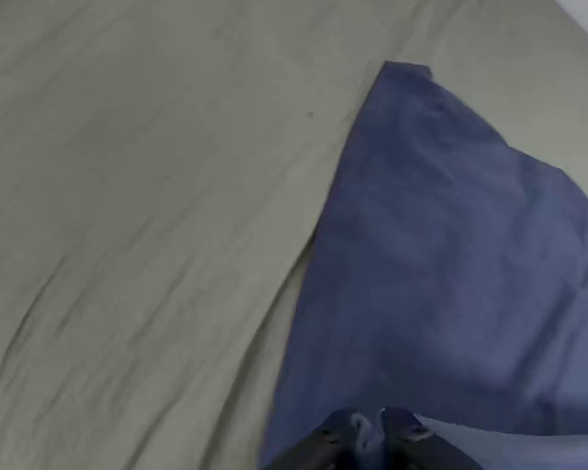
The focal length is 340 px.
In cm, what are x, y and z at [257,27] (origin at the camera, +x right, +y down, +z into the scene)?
(-3.2, -14.9, 22.2)

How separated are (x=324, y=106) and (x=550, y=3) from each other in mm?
723

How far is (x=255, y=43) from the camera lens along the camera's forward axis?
0.22 metres

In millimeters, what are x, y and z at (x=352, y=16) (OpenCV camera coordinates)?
(40, -187, 253)

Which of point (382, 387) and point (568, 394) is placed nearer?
point (382, 387)

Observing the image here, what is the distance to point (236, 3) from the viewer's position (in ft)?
0.74

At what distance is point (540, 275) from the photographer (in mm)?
224

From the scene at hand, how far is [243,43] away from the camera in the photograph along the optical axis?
215 mm

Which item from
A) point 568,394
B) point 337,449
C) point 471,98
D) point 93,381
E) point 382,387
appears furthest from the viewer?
point 471,98

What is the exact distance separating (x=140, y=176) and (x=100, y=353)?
9.0 centimetres

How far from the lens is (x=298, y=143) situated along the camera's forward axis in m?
0.20

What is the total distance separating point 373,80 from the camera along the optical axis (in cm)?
23.4

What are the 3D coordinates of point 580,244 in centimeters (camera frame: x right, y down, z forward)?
(27.3, 0.1, 25.0)

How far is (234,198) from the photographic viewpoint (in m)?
0.18

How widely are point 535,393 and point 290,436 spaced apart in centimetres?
18.4

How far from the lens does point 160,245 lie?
165 mm

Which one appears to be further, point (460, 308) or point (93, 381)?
point (460, 308)

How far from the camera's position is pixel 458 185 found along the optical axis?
226mm

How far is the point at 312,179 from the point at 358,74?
0.325 ft

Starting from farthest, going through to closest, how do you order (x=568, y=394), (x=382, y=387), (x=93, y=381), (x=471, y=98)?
(x=471, y=98), (x=568, y=394), (x=382, y=387), (x=93, y=381)

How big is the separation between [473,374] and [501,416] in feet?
0.14

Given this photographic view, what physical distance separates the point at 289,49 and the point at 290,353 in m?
0.20

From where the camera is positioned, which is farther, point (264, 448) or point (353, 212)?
point (353, 212)
